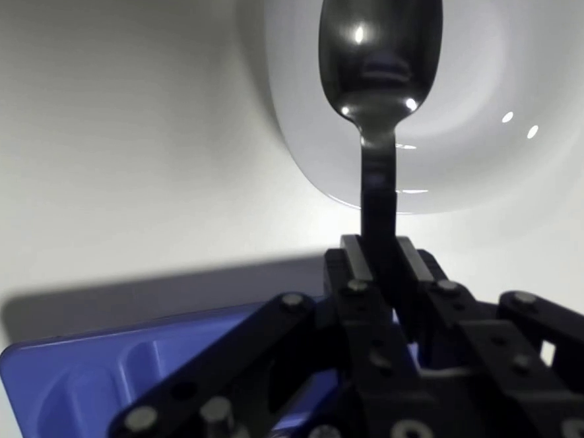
Okay, the point at (x=255, y=287) versus the spoon seen at (x=379, y=125): which one's closer to the camera? Answer: the spoon seen at (x=379, y=125)
the depth at the point at (x=307, y=235)? (in meters) Answer: 0.337 m
closest to cam between the point at (x=391, y=192) and the point at (x=423, y=144)? Answer: the point at (x=391, y=192)
Can you tell if the point at (x=159, y=16) is closer to the camera than the point at (x=574, y=178)? (yes/no) Answer: yes
Checking: how far is the point at (x=84, y=401) from my camera right now? (in meters) Answer: 0.316 m
How far is the point at (x=255, y=287) to the spoon seen at (x=379, y=125)? (in meters) Answer: 0.216 m
need distance the point at (x=423, y=144) to the point at (x=84, y=401)
(in meters) Answer: 0.301 m
